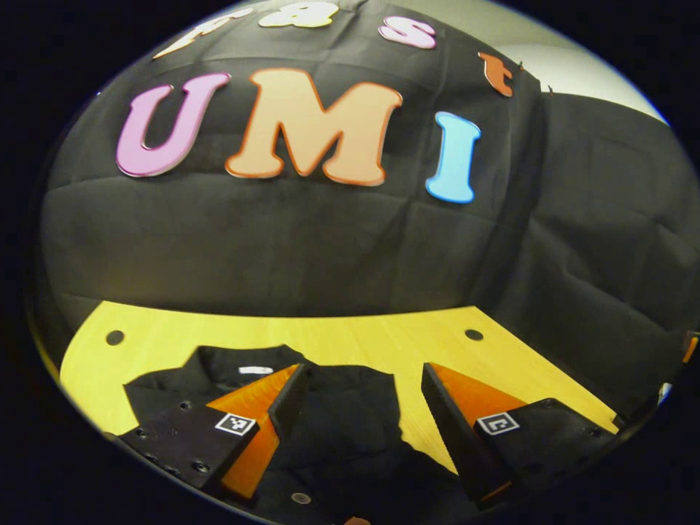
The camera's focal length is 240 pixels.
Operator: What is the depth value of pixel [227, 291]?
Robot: 45.1 cm
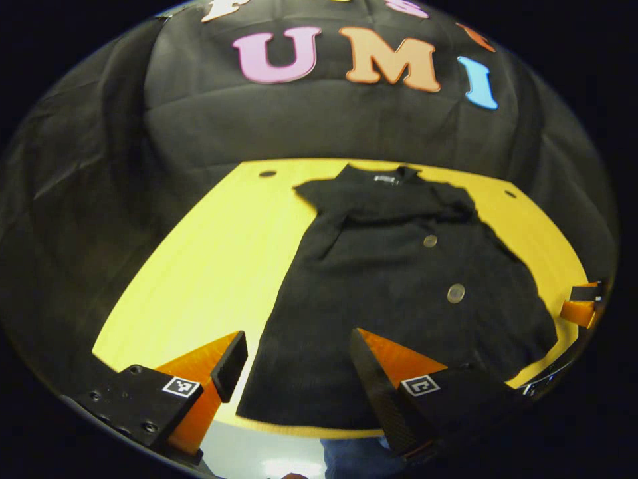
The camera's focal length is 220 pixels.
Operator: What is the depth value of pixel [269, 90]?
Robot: 51.1 cm
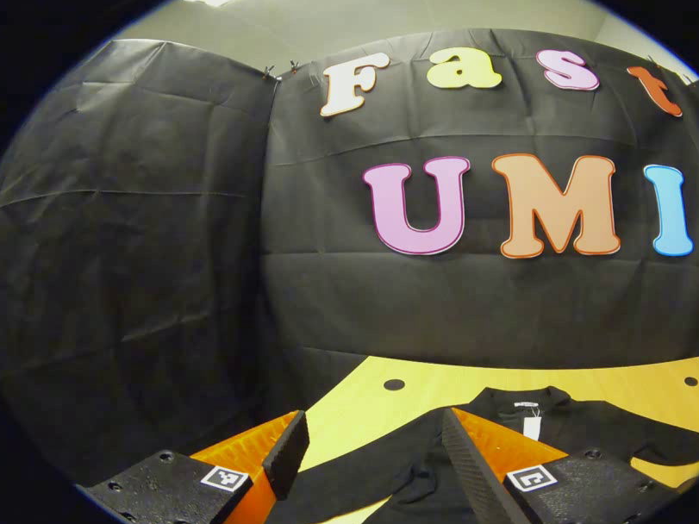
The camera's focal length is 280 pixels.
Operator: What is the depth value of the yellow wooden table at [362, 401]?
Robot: 50.3 cm
